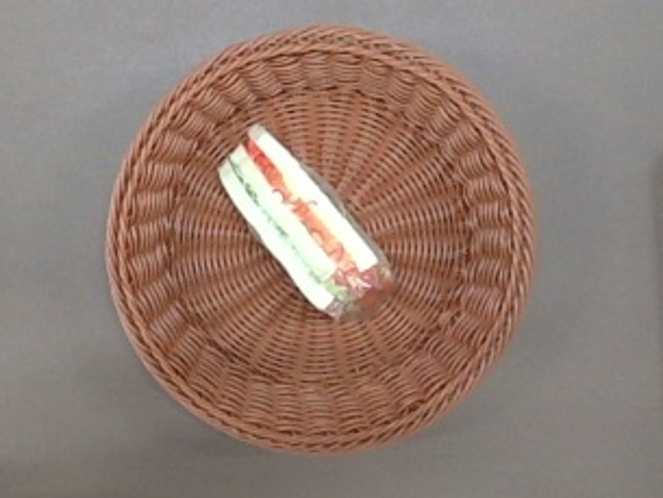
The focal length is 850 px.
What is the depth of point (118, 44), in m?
0.61
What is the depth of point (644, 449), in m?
0.65
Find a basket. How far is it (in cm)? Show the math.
Position in the image: (172, 322)
Opposite edges: (107, 239), (533, 239)
Size in pixels = 533 − 107 = 426 px
Real size ≈ 29.0 cm
Depth = focal length × real size / size in pixels = 850 × 29.0 / 426 = 57.9 cm
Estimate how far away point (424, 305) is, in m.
0.62
